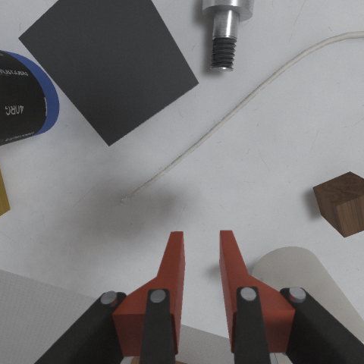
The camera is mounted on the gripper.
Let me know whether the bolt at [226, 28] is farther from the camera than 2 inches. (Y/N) Y
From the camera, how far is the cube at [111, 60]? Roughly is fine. 10 centimetres
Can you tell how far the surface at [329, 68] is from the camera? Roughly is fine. 14 centimetres
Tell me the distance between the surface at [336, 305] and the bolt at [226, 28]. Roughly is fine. 21 centimetres
